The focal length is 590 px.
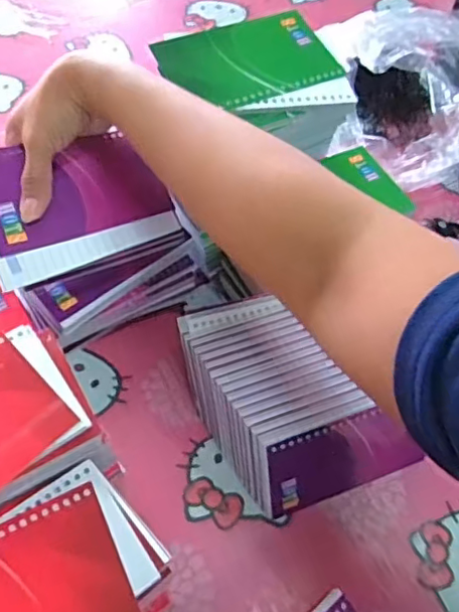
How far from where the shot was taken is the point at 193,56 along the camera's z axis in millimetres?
425

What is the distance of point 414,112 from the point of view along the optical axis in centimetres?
68.1

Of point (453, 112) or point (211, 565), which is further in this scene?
point (453, 112)

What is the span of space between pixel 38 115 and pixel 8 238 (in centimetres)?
8.7

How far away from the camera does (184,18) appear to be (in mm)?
764

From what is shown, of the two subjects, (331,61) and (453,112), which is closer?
(331,61)

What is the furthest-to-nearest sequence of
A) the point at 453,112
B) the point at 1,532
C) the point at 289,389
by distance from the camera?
the point at 453,112 → the point at 289,389 → the point at 1,532

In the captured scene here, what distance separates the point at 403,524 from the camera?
1.482 feet

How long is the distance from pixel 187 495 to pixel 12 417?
0.513 ft

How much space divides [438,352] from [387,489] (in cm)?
25.9

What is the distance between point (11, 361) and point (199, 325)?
0.448 ft

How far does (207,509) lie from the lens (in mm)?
446

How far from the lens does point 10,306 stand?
43.2 centimetres

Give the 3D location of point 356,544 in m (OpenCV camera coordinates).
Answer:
(0.093, 0.172, 0.445)

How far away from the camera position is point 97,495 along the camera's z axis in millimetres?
362

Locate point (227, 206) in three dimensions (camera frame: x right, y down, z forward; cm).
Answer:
(-0.1, -5.5, 32.3)

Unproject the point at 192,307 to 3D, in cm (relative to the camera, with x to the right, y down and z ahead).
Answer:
(-3.4, 0.0, 54.2)

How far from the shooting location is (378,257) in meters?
0.275

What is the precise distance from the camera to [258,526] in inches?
17.39

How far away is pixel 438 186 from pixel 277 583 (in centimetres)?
43.0

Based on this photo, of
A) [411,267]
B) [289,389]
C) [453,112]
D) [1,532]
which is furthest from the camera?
[453,112]

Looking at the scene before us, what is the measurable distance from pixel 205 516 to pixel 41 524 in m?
0.133

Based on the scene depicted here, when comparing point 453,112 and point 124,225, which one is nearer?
point 124,225
